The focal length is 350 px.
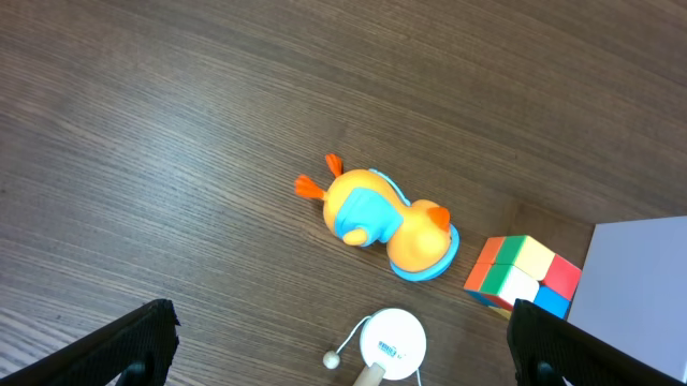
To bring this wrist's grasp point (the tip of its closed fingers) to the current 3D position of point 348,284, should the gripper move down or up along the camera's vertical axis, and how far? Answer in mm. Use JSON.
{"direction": "down", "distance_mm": 36}

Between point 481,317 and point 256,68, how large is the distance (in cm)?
27.5

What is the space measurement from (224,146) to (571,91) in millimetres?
324

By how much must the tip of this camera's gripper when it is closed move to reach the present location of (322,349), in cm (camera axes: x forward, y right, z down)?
(16.2, -1.5, 8.1)

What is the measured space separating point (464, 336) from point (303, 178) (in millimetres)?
178

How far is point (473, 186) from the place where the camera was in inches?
11.77

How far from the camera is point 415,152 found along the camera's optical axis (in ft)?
0.97

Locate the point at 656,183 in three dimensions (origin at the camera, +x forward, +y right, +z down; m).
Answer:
(0.328, 0.297, -0.009)

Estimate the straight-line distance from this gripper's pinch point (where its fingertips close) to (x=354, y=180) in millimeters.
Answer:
148

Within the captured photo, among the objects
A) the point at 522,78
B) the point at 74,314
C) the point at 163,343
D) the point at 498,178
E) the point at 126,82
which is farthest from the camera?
the point at 522,78

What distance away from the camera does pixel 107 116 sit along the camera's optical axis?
264 mm

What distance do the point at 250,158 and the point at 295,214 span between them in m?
0.06

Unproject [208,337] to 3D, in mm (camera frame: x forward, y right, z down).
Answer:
(247, -96, 103)

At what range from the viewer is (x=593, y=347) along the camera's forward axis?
0.07 meters

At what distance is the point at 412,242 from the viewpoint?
0.23m

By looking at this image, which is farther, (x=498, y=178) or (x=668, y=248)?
(x=498, y=178)

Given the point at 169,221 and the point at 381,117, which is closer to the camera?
the point at 169,221

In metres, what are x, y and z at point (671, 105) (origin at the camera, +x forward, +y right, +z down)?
(0.347, 0.330, -0.089)

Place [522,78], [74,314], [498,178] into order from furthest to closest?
[522,78], [498,178], [74,314]

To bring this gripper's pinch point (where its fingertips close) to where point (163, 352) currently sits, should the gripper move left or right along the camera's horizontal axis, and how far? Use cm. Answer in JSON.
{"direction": "left", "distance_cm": 4.5}

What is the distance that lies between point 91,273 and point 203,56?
0.18 metres

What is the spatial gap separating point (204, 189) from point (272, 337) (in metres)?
0.12

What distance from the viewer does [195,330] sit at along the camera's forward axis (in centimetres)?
24.6

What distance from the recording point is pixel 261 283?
0.26 m

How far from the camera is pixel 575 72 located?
1.106 ft

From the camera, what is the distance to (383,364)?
251 millimetres

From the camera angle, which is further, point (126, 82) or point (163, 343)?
point (126, 82)
